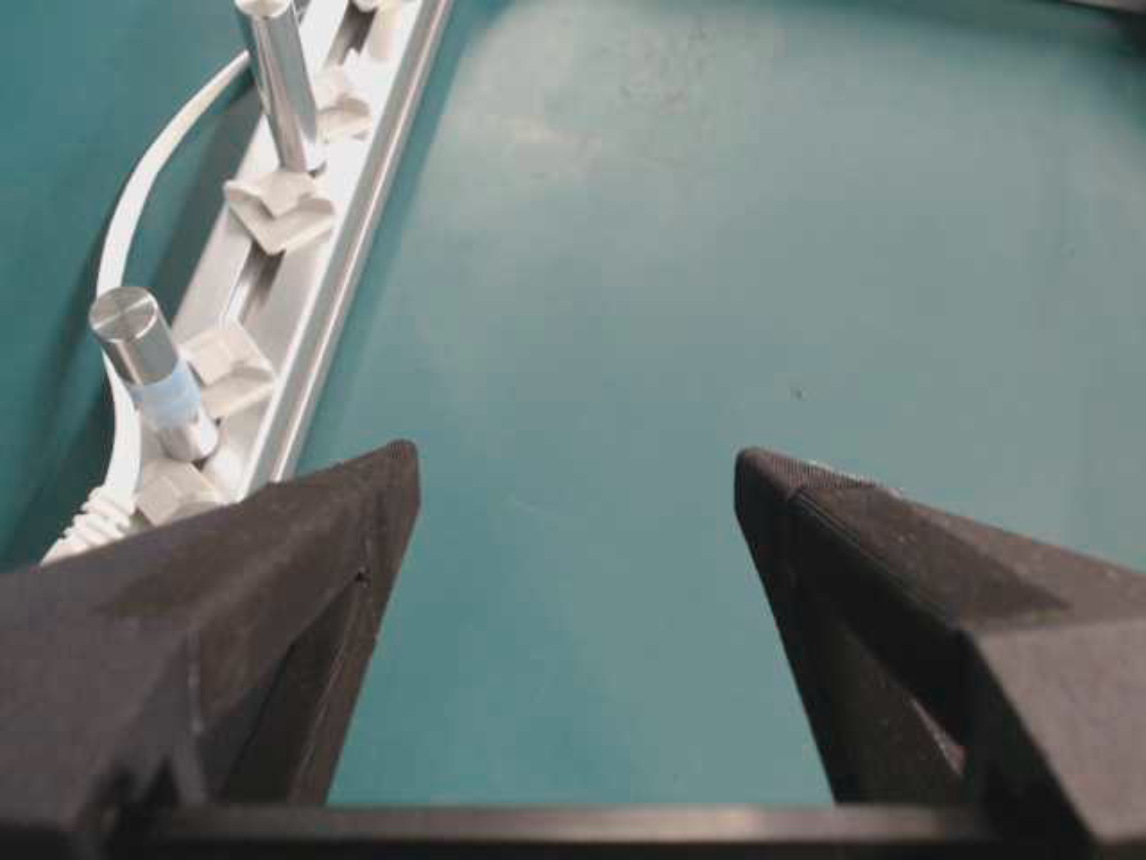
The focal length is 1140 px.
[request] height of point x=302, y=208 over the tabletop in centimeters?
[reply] Approx. 3.6 cm.
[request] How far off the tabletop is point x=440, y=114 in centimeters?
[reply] Approx. 0.0 cm.
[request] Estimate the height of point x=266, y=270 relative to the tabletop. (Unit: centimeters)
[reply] Approx. 2.9 cm.
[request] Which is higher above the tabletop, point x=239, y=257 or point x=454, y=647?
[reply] Point x=239, y=257.
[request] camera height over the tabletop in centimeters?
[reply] Approx. 25.7 cm.
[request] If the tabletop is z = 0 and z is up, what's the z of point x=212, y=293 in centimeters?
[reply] Approx. 3.3 cm.
